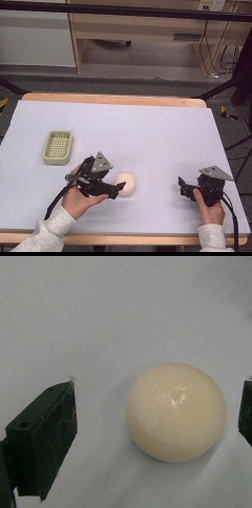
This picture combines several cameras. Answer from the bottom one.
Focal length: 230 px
How far is the cream round ball seen at (175, 411) from me, looking through this camera? Reply in plain English.
=> Close to 13.8 centimeters.
Please tell me the depth of pixel (17, 477) as seen from the camera. Reply in plain English.
=> The depth is 6.9 centimeters.
Along the viewing direction, how far away is pixel (213, 359)? Reply in plain English.
=> Close to 20.6 centimeters.
Verify: pixel (94, 356) has smaller depth from the camera than pixel (133, 415). Write 1 for yes and 0 for no.
=> 0
whats closer to the camera pixel (98, 487) or pixel (144, 283)
Reply in plain English.
=> Closer: pixel (98, 487)
